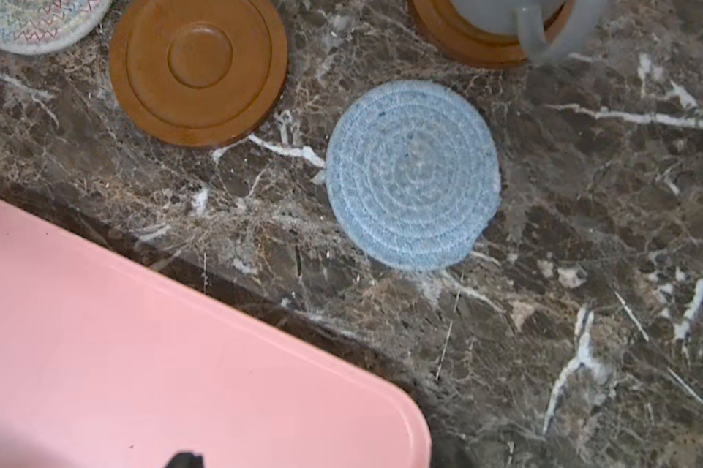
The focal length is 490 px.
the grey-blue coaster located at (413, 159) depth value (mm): 293
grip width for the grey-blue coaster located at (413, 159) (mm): 103
